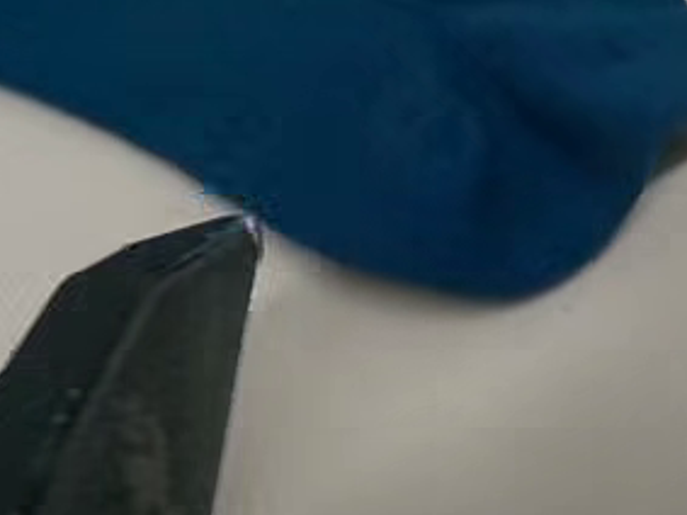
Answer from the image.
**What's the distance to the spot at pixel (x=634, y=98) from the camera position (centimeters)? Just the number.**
13.0

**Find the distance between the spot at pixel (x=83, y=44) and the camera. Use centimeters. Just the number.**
15.8

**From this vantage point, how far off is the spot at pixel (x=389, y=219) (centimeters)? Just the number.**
12.7

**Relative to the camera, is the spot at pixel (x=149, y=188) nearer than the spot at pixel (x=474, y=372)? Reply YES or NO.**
NO

